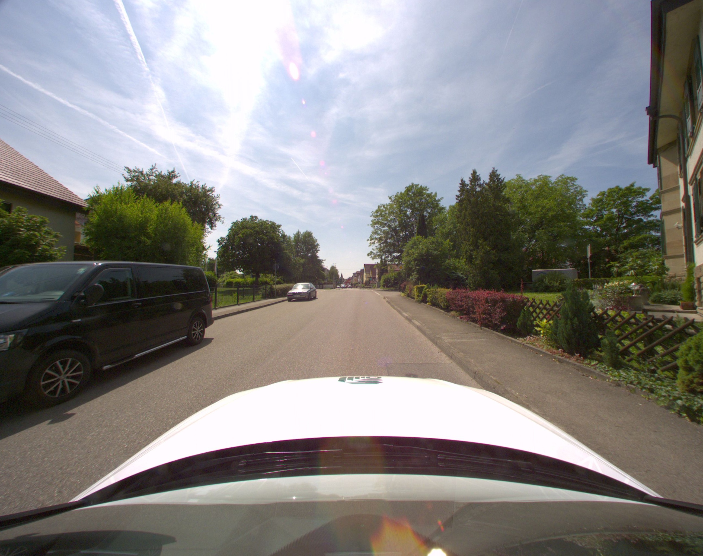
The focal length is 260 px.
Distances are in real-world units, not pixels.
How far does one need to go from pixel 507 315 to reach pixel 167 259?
18408mm

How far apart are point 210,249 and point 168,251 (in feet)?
14.2

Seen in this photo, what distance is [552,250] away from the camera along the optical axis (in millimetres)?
26637

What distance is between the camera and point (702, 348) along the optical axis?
2.56 meters

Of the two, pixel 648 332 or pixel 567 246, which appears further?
pixel 567 246

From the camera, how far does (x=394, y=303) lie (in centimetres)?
1538

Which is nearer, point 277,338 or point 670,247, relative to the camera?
point 277,338

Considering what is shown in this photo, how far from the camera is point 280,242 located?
35.1 metres

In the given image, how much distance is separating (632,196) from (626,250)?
6.38 meters

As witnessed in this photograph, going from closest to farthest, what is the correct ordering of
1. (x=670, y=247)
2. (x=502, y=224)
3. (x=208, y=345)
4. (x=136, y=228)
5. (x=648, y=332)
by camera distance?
(x=648, y=332) < (x=208, y=345) < (x=670, y=247) < (x=136, y=228) < (x=502, y=224)

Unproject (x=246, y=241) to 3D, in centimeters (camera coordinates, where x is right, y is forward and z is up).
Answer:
(-1284, 3066, 405)

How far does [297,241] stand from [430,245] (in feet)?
167

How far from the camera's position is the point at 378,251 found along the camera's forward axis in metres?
43.0

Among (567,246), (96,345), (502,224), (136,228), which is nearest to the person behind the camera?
(96,345)

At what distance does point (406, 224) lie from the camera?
43887 mm

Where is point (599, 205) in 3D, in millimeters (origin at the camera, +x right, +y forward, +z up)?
(31403, 33983, 9007)

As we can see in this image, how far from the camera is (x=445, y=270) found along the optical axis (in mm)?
16750

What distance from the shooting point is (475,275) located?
21.1 meters

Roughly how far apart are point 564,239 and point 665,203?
50.4 feet

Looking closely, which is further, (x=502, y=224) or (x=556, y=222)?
(x=556, y=222)

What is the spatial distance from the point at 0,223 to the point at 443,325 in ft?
45.6

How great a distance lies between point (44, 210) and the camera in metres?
13.6

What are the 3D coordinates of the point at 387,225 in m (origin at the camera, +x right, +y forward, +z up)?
(5.19, 43.97, 8.35)
